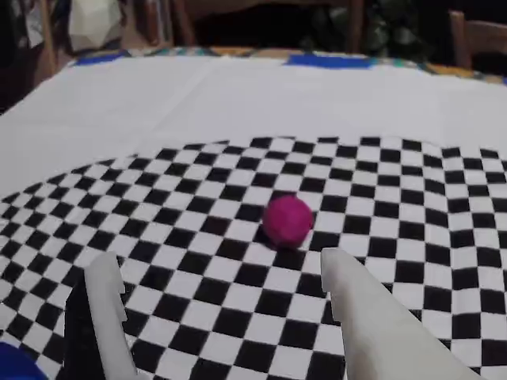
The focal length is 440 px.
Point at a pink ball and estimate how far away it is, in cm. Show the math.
Location: (287, 221)
Edges: (287, 195), (287, 245)
Size in pixels = 245 - 195 = 50 px
Actual size ≈ 3.3 cm
Distance = focal length * actual size / size in pixels = 440 * 3.3 / 50 = 29.0 cm
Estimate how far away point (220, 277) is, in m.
0.273
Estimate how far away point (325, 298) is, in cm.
25.7
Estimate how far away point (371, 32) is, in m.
0.937
